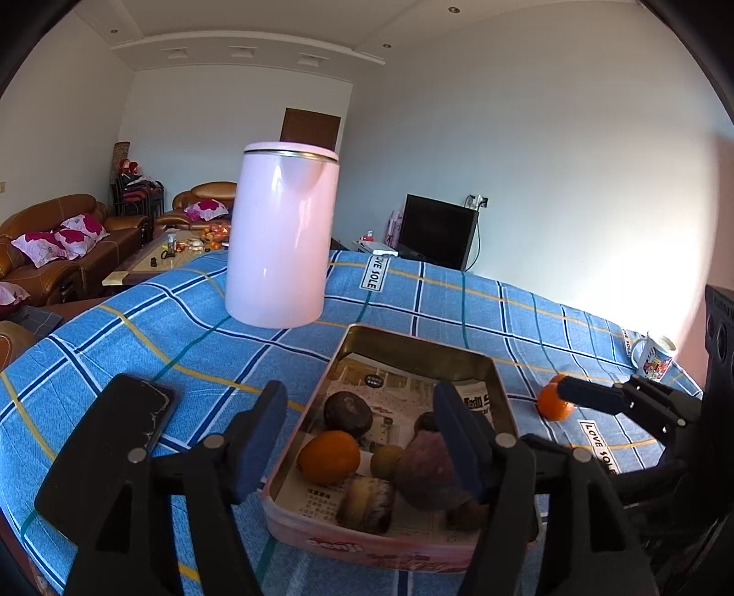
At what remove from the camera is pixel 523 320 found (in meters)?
0.438

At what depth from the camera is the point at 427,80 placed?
1.945 m

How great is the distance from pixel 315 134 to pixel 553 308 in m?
4.433

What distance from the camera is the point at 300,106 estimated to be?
11.034 ft

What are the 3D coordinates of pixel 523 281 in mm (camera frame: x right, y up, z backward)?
(957, 187, -1426)

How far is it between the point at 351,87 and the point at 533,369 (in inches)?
192.18

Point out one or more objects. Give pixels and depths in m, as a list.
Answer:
- kiwi (385, 461): 0.161 m
- blue checked tabletop (137, 330): 0.221 m
- pink tin tray (499, 394): 0.215 m

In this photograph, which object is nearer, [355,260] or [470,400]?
[470,400]

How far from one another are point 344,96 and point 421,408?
4869 millimetres

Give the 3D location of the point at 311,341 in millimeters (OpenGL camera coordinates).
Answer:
(-55, -31, -316)

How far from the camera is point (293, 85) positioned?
3130 mm

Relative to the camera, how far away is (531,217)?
52.13 inches

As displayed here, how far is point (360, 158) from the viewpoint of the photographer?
3297 mm

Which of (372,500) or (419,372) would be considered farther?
(419,372)

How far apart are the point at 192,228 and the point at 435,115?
8.819 feet

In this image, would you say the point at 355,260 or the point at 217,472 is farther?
the point at 355,260

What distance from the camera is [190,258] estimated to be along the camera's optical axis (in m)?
1.458

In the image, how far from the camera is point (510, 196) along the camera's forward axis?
1439 millimetres
